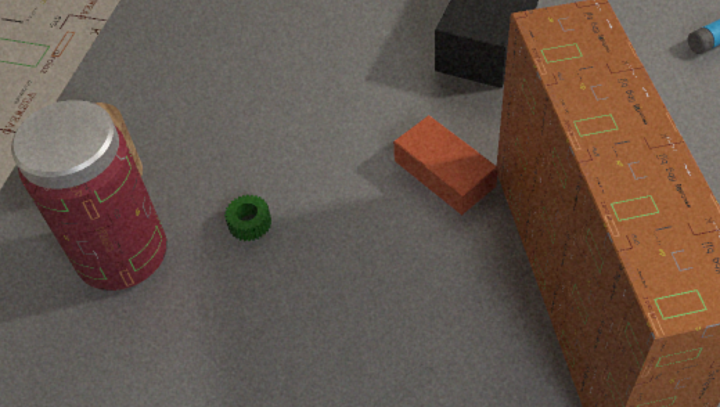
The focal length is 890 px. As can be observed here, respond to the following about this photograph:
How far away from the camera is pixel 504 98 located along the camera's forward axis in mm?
576

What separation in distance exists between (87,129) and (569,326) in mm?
304

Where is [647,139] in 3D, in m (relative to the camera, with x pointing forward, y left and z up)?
(0.458, -0.150, 0.034)

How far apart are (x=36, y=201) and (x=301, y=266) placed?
0.567 ft

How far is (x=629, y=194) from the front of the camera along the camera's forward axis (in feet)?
1.437

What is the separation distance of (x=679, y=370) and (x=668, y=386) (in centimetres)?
1.8

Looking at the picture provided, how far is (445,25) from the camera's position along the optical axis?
67.2 centimetres

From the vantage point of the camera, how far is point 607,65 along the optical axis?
0.490 m

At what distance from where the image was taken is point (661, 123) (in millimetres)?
463

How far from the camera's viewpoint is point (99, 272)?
581 mm

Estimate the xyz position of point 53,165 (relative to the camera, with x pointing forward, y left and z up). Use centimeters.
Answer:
(50.6, 17.0, 2.1)

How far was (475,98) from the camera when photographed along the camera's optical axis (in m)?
0.687

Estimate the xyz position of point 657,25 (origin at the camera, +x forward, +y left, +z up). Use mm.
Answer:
(722, -246, 148)

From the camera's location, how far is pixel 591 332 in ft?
1.592

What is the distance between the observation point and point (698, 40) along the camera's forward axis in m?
0.689
